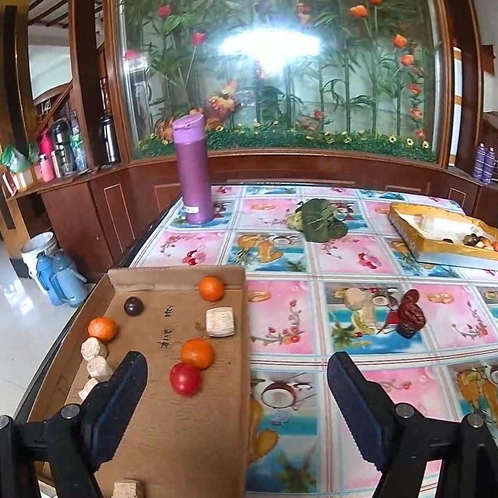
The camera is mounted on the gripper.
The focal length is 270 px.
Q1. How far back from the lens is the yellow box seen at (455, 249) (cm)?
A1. About 35.2 centimetres.

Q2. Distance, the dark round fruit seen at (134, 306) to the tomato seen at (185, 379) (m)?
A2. ~0.141 metres

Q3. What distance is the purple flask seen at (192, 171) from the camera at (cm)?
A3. Its depth is about 48.7 centimetres.

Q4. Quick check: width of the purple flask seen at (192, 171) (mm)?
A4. It measures about 59 millimetres.

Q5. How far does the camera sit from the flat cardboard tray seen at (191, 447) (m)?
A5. That's 0.201 metres.

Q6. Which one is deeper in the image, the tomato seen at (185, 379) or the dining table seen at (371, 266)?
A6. The dining table, by depth.

